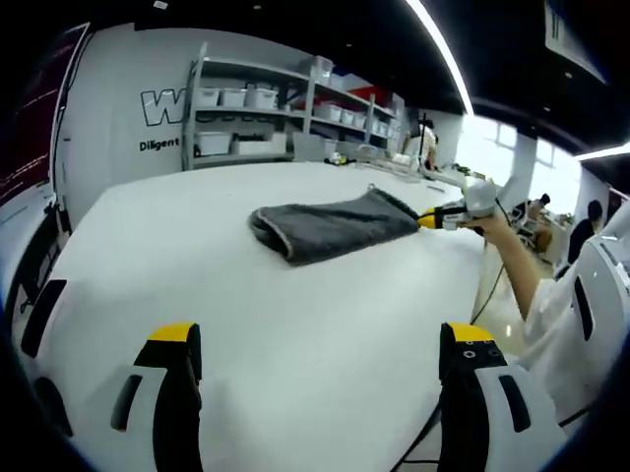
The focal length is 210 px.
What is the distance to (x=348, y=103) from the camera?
3522 millimetres

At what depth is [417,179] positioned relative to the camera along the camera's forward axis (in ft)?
4.152

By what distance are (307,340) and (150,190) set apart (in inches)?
30.27

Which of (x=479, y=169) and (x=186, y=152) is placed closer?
(x=186, y=152)

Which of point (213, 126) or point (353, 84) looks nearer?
point (213, 126)

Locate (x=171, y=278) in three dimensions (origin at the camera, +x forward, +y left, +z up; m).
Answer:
(0.214, 0.188, -0.054)

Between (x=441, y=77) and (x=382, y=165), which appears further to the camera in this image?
(x=441, y=77)

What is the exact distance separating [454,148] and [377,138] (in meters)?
2.534

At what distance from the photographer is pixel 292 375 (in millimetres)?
138

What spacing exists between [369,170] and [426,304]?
1322 millimetres

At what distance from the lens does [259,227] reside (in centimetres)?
34.8

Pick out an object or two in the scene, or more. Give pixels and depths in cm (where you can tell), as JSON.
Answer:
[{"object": "windows", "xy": [556, 177]}, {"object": "folded grey towel", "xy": [330, 228], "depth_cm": 33.7}, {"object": "white table", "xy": [246, 324], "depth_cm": 17.9}]

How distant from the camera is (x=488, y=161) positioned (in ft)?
13.354

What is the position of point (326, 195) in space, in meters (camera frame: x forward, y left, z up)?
(0.634, -0.020, 0.126)

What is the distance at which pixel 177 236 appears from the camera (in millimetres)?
309

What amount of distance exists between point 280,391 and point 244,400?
0.093 ft

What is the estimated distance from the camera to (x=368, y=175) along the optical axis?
1172mm

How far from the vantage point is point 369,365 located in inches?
5.99
